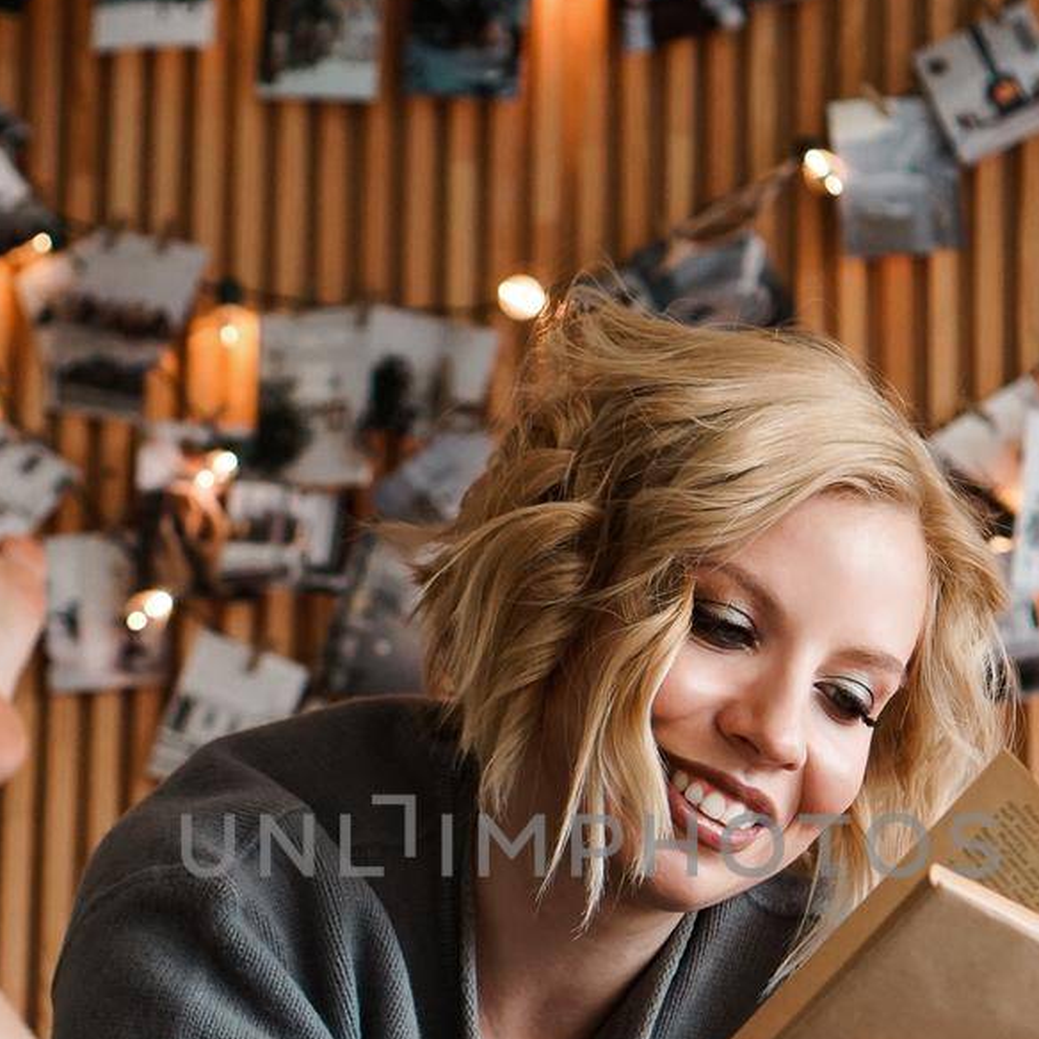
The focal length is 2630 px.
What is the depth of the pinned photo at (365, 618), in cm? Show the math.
Opposite edges: (376, 536), (375, 696)
True span ≈ 18.7 cm
Apparent span = √((376 - 375)² + (696 - 536)²) = 160 px
Distance = focal length · true span / apparent span = 2630 · 18.7 / 160 = 307.4 cm
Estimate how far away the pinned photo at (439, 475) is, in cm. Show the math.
Opposite edges: (388, 521), (486, 429)
True span ≈ 15.8 cm
Apparent span = √((486 - 388)² + (521 - 429)²) = 134 px
Distance = focal length · true span / apparent span = 2630 · 15.8 / 134 = 310.1 cm
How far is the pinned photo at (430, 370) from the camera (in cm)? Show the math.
Opposite edges: (366, 372), (494, 371)
True span ≈ 15.2 cm
Apparent span = √((494 - 366)² + (372 - 371)²) = 128 px
Distance = focal length · true span / apparent span = 2630 · 15.2 / 128 = 312.3 cm
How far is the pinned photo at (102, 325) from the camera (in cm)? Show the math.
Opposite edges: (18, 282), (203, 282)
True span ≈ 22.4 cm
Apparent span = 203 - 18 = 185 px
Distance = focal length · true span / apparent span = 2630 · 22.4 / 185 = 318.4 cm
